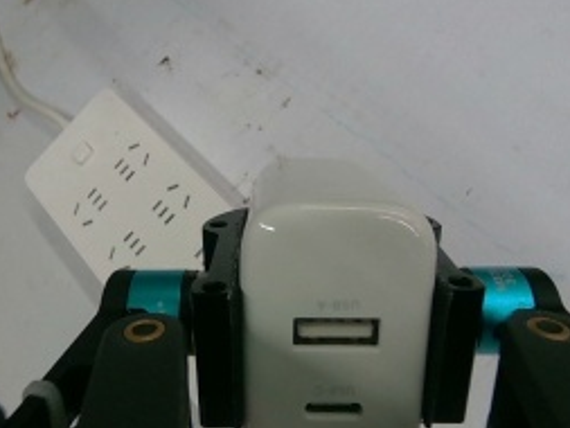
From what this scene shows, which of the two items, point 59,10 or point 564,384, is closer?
point 564,384

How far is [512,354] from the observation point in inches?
2.73

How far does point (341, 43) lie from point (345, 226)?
0.873 ft

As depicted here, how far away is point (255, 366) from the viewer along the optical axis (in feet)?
0.267

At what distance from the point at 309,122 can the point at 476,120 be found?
9.6 centimetres

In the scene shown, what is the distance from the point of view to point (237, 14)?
0.346 m

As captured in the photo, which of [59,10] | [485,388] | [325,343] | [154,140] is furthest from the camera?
[59,10]

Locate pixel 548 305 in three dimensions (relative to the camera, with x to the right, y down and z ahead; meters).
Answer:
(0.045, 0.016, 0.085)

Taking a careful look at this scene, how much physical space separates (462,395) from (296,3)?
30.7cm

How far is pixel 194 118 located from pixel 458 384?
281 mm

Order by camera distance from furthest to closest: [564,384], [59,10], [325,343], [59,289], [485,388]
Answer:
[59,10] → [59,289] → [485,388] → [325,343] → [564,384]

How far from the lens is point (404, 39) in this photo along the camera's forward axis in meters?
0.304

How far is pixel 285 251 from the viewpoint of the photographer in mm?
76

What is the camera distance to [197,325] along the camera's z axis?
0.079m

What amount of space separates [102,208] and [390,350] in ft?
0.833

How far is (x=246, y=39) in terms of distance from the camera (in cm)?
33.8

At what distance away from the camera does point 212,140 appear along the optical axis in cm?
32.2

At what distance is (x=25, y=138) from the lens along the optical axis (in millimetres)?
369

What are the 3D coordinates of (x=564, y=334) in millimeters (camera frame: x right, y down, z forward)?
(40, 17, 71)

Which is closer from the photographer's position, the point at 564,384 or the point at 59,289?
the point at 564,384

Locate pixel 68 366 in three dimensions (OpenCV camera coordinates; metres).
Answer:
(-0.032, 0.023, 0.071)

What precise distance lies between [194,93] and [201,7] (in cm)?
7.0
